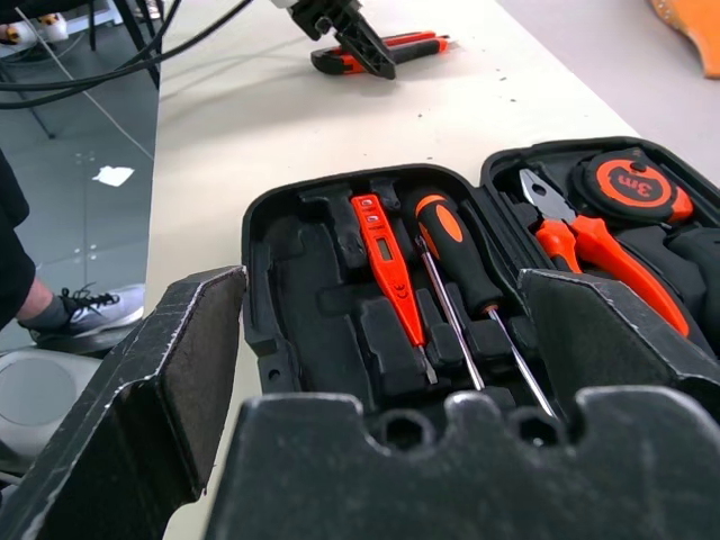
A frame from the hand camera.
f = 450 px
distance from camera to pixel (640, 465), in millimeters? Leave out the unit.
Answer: 44
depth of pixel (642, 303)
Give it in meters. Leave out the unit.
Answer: 0.070
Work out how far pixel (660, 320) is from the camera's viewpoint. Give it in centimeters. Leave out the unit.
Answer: 6.6
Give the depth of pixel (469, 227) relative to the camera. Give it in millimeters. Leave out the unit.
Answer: 263
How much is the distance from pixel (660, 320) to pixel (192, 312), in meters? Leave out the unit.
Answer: 0.071
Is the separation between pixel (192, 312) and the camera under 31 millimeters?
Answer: no
